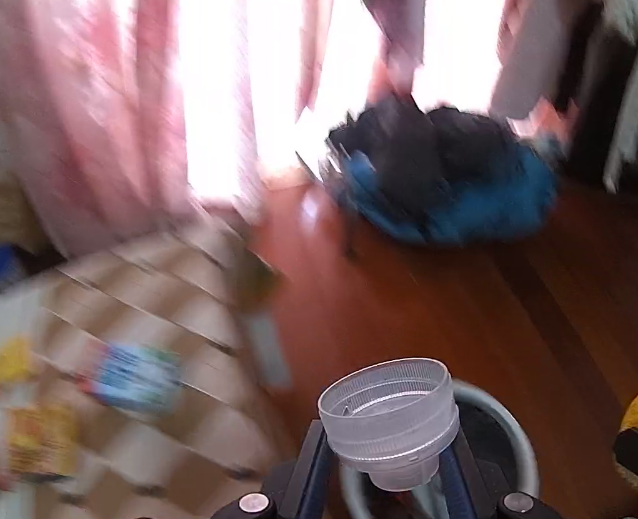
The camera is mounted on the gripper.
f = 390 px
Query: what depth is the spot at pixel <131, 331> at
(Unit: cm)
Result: 34.9 cm
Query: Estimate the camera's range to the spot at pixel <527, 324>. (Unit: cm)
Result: 85.4 cm
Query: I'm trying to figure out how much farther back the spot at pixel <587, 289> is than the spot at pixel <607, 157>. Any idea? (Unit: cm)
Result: 16.3 cm
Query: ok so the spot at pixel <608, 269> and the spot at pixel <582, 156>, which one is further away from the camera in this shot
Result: the spot at pixel <608, 269>
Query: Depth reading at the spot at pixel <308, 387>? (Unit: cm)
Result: 76.6 cm
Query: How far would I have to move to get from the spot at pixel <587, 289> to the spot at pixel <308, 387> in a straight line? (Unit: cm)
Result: 85.3 cm
